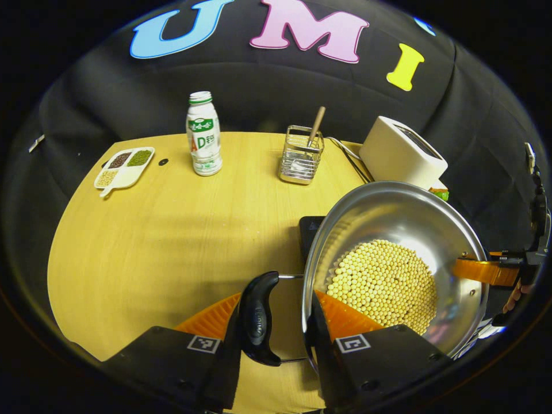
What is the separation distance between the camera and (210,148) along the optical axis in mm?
330

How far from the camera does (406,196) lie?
0.608 ft

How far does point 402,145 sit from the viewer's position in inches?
12.08

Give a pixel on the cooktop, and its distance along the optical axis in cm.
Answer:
(309, 229), 25.4 cm

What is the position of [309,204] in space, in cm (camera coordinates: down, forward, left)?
(-0.6, 35.9, -6.6)

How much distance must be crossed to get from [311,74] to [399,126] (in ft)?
1.068

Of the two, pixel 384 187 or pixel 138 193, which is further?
pixel 138 193

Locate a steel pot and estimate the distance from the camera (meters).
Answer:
(399, 230), 0.211 meters

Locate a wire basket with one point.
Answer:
(301, 158)

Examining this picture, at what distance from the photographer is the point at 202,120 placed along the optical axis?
0.272 metres

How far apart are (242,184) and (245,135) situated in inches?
9.60

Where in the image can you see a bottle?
(203, 135)

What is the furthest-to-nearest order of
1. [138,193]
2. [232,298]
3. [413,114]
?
[413,114] > [138,193] > [232,298]

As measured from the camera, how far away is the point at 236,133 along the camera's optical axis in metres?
0.526

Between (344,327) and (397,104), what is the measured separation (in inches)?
32.72

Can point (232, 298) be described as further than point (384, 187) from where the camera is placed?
No

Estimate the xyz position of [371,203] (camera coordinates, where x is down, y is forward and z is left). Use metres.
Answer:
(-0.004, 0.186, -0.106)

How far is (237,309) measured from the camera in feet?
0.339

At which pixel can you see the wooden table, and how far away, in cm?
[152, 241], 26.3 cm

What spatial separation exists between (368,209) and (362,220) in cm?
1.6

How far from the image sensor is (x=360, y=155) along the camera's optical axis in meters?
0.494

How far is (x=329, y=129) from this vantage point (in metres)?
0.613
